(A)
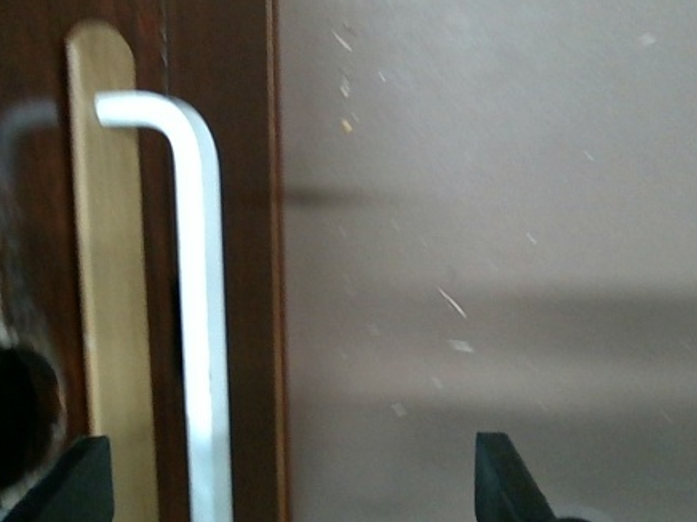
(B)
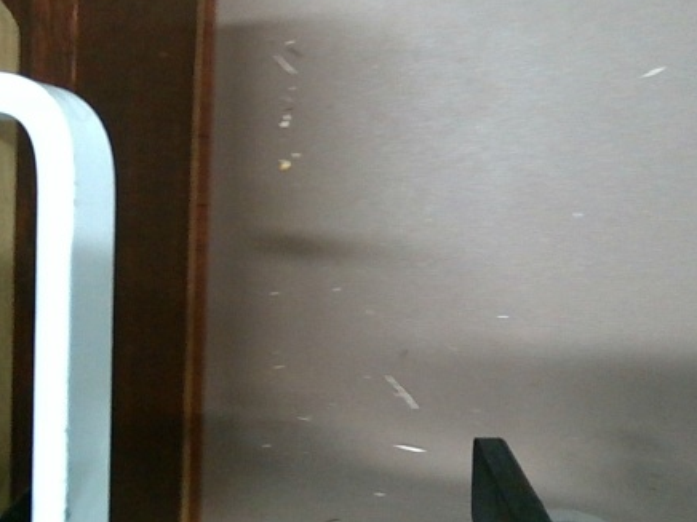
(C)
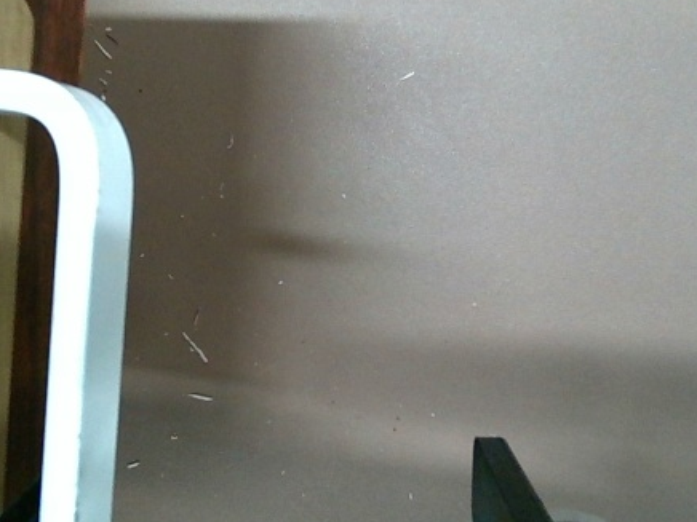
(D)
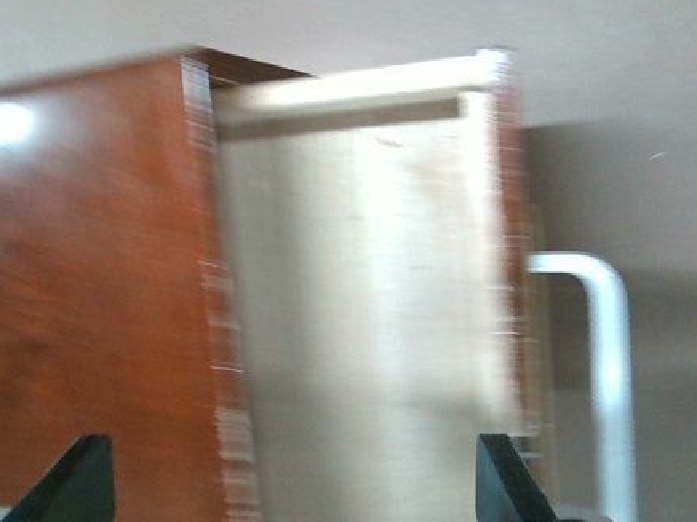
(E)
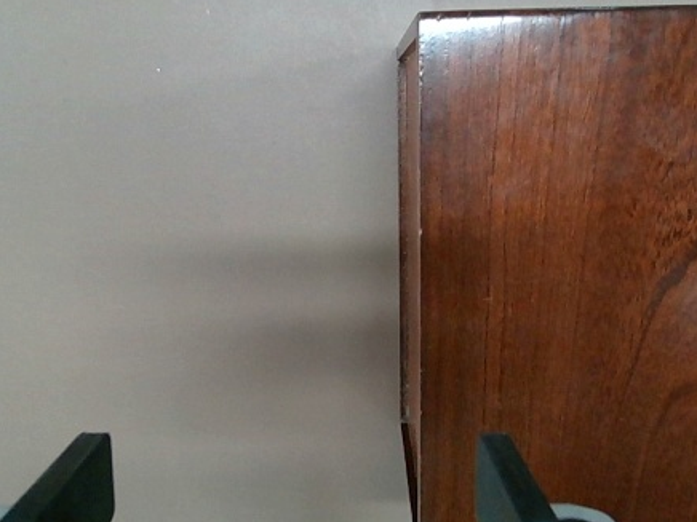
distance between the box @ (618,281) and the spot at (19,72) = 494 millimeters
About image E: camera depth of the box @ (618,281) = 337 millimeters
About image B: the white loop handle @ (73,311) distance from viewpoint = 109 millimeters
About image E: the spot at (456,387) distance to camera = 354 millimeters
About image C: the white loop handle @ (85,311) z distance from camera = 107 millimeters
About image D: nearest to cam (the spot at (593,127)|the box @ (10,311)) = The box @ (10,311)
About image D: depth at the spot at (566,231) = 391 millimeters
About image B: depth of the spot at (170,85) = 238 millimeters
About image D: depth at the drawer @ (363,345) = 279 millimeters
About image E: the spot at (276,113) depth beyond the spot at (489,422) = 163 millimeters
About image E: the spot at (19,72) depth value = 514 millimeters
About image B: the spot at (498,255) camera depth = 236 millimeters
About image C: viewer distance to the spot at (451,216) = 254 millimeters
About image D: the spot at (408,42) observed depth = 404 millimeters
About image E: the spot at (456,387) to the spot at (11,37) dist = 460 millimeters
